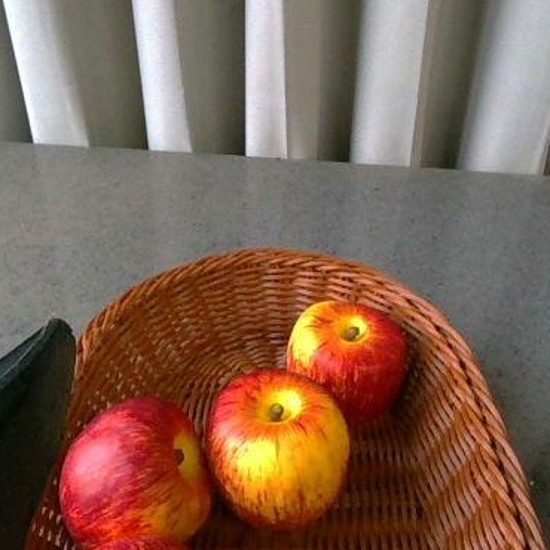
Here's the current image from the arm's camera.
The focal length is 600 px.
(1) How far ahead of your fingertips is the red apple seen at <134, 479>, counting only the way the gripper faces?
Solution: 8.4 centimeters
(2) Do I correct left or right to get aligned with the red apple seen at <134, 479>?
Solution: Left
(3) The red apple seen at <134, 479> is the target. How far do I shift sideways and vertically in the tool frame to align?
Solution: 6.0 centimeters to the left, then 15.3 centimeters down
